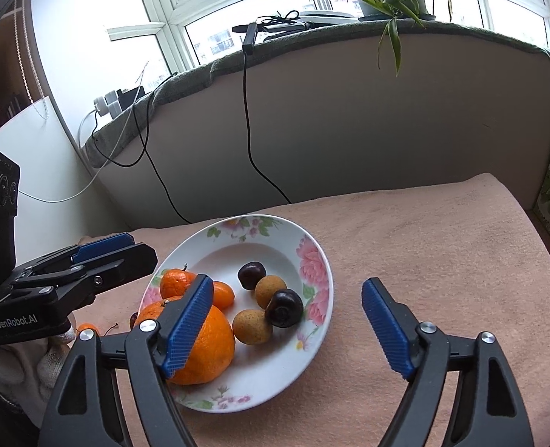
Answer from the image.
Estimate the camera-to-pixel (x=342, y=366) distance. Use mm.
131mm

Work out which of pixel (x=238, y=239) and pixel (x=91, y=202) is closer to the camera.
pixel (x=238, y=239)

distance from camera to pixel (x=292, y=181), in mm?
407mm

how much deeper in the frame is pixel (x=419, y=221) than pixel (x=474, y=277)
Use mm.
61mm

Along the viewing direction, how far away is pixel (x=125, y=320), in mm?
221mm

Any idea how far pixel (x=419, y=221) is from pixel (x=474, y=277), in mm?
80mm

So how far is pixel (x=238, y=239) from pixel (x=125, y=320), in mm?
179mm

